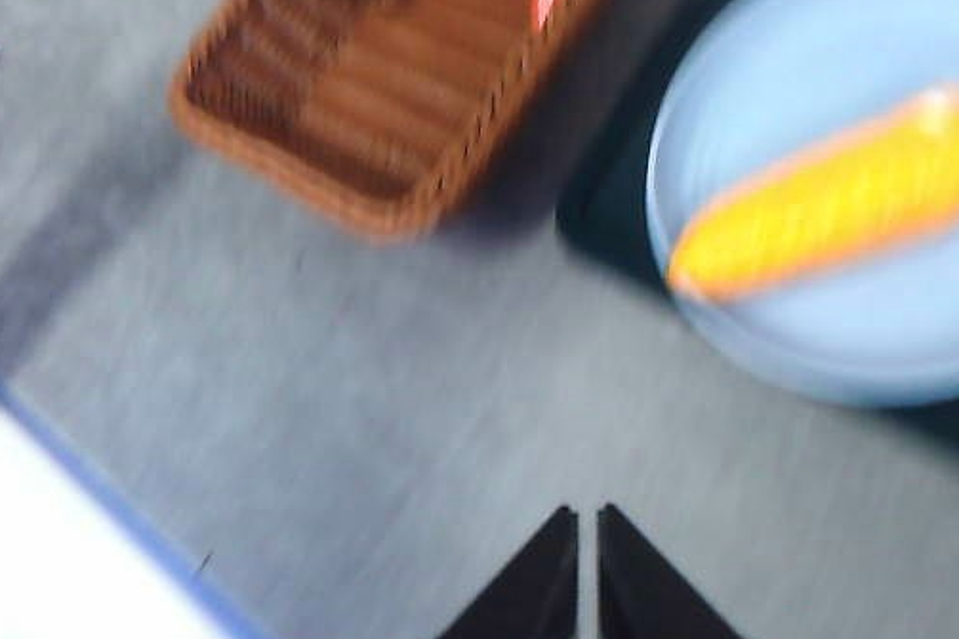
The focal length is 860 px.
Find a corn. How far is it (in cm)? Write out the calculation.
Location: (893, 182)
Edges: (810, 148), (862, 256)
Size in the image = √((862 - 810)² + (256 - 148)²) = 120 px
Actual size ≈ 4.9 cm
Depth = focal length × actual size / size in the image = 860 × 4.9 / 120 = 35.1 cm
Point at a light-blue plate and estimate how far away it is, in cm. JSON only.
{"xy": [887, 12], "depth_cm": 39.8}
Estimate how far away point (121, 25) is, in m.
0.589
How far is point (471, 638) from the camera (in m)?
0.083
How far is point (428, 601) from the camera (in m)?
0.379
